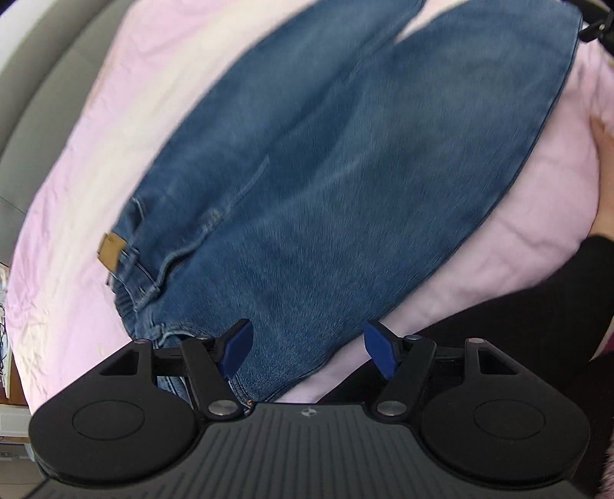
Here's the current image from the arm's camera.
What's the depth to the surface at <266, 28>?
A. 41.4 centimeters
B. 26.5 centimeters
A
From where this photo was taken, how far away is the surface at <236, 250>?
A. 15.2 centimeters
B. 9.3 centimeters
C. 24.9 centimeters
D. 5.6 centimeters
C
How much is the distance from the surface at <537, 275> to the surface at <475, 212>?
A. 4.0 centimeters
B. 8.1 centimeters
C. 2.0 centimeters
B
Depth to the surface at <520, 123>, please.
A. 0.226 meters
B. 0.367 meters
A
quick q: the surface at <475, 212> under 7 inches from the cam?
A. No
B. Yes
A
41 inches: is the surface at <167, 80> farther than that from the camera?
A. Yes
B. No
B
